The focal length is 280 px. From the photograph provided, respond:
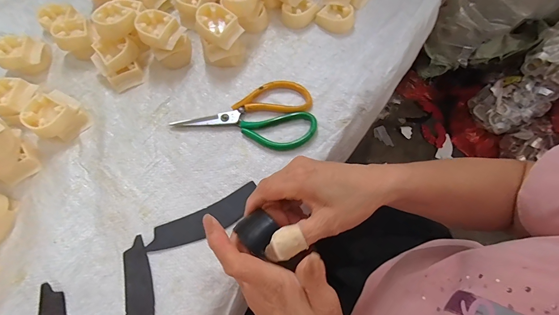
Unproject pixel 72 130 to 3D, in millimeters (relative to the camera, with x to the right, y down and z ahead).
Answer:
(-287, -37, 398)

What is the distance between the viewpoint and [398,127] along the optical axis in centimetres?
116.4

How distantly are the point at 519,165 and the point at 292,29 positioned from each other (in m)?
0.35

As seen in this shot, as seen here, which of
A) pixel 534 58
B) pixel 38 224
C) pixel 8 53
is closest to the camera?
pixel 38 224

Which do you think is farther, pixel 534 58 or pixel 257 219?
pixel 534 58

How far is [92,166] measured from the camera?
379 millimetres

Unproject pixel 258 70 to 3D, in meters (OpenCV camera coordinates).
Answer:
(-0.032, -0.130, 0.426)

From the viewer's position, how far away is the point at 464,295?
0.23 metres

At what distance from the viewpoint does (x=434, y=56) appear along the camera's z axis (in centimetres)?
98.1

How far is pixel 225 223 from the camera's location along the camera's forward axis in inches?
13.52

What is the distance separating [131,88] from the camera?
1.389 ft

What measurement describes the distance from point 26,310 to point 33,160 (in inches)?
7.26

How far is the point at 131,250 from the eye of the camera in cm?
33.5

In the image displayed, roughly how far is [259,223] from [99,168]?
0.843ft

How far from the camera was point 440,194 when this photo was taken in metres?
0.27

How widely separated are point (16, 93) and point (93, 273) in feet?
0.90

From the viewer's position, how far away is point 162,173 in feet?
1.22

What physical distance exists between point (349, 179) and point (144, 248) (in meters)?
0.25

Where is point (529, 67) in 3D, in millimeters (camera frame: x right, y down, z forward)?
(820, -294, 923)

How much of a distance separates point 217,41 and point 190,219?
0.24 m

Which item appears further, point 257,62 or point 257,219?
point 257,62

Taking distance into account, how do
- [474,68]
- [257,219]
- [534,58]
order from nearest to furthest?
1. [257,219]
2. [534,58]
3. [474,68]

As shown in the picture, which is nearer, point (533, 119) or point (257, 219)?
point (257, 219)
